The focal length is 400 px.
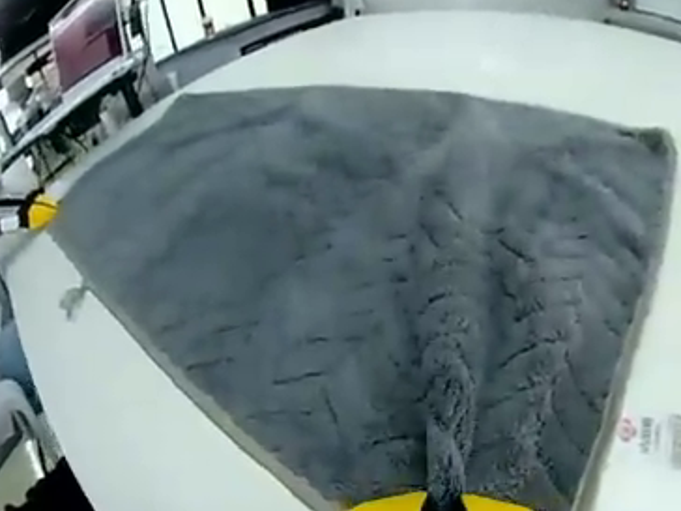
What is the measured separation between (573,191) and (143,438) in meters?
0.270

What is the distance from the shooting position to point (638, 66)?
1.379ft

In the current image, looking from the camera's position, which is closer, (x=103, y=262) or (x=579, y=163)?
(x=579, y=163)

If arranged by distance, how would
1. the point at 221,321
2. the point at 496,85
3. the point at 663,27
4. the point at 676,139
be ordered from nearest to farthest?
1. the point at 221,321
2. the point at 676,139
3. the point at 496,85
4. the point at 663,27

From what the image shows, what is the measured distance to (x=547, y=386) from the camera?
122 millimetres

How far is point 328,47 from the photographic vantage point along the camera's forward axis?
0.734 meters

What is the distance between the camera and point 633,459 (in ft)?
0.310

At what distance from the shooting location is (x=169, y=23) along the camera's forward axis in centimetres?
451.9

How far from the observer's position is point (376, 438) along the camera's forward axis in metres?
0.130

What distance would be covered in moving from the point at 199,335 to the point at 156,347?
3.1cm

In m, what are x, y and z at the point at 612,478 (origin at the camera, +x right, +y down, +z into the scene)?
(0.088, 0.073, 0.093)

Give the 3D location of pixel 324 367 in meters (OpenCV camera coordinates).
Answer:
(-0.007, 0.046, 0.160)

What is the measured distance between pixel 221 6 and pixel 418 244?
202.32 inches

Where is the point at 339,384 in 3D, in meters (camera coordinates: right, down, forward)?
(-0.001, 0.051, 0.152)

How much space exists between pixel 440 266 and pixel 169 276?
0.170m

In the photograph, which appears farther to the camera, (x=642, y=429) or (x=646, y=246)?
(x=646, y=246)

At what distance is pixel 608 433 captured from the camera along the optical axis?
0.343 ft

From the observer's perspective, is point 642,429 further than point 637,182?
No

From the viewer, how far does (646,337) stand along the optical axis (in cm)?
12.7

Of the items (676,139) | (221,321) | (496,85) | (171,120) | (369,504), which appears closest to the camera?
(369,504)

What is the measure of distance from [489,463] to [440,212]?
141 millimetres

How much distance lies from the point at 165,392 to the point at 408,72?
1.470 feet

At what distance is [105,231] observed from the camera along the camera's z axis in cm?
33.5
